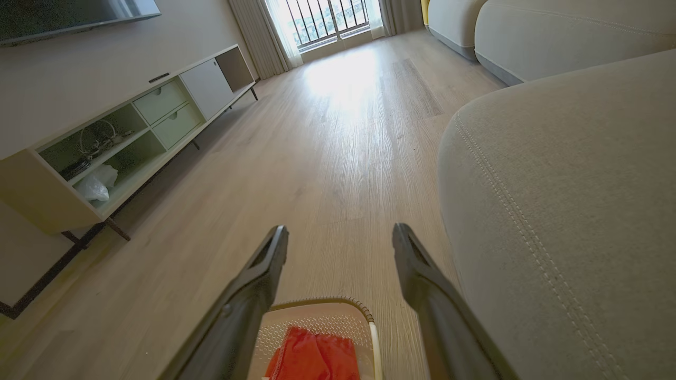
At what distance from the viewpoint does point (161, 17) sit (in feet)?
6.232

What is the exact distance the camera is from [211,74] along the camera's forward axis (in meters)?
1.816

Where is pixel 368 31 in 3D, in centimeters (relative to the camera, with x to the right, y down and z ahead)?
(35.3, -180.8, 295.5)

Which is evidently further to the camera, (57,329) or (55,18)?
(55,18)

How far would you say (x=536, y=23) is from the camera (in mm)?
800

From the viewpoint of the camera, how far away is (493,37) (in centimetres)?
109.7

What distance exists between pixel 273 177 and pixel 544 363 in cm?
110.8

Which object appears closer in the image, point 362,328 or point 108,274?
point 362,328

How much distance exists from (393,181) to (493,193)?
0.604 meters

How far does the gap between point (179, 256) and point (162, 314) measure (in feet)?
0.788

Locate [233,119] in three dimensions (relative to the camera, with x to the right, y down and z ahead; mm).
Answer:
(-876, -597, 2203)

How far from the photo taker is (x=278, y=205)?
100.1 cm

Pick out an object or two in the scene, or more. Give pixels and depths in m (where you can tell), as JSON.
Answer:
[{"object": "low white media cabinet", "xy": [131, 137], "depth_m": 1.216}, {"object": "basket", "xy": [317, 317], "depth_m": 0.445}, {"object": "window", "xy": [327, 20]}]

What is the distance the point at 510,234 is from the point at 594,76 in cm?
28.4

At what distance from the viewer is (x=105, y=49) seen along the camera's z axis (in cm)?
146.2

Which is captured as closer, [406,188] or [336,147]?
[406,188]

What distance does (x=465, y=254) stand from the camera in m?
0.382

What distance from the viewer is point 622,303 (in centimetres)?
15.9
